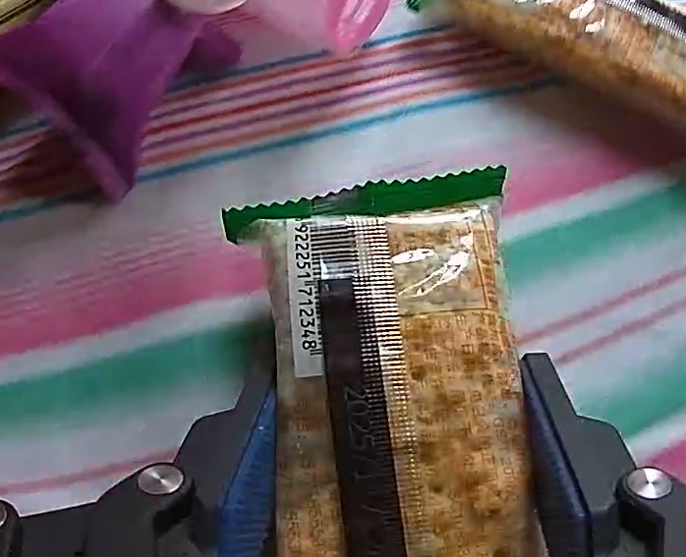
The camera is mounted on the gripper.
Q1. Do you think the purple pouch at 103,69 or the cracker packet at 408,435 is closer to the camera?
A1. The cracker packet.

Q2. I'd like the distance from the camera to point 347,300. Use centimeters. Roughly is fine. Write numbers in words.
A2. Eleven centimetres.

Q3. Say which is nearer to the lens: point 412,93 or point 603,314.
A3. Point 603,314.

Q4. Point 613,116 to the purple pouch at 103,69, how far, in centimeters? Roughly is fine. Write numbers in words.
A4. Fifteen centimetres.

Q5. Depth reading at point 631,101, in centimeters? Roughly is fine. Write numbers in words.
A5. Sixteen centimetres.

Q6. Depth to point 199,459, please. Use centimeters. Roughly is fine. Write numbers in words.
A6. Nine centimetres.

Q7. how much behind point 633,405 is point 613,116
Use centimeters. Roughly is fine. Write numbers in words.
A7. Four centimetres.

